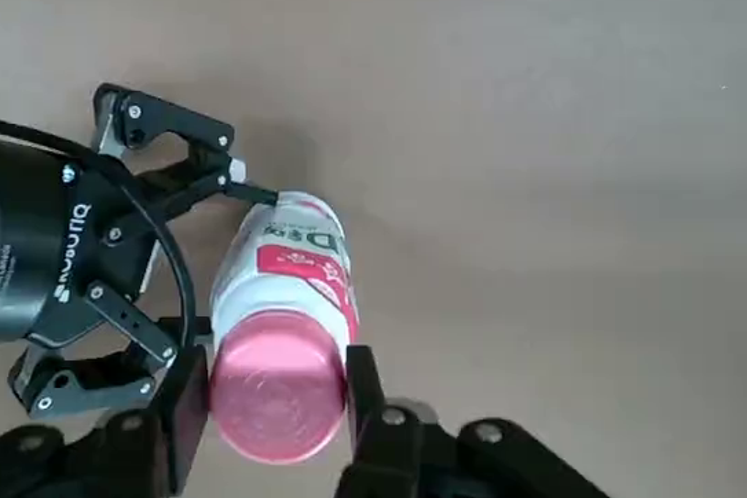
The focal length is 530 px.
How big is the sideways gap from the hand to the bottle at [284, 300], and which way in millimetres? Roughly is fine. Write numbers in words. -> Right by one millimetre
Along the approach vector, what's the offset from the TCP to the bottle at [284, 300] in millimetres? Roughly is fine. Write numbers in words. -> Eleven millimetres
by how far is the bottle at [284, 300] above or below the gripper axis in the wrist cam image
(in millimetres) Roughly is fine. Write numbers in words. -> Up by sixteen millimetres
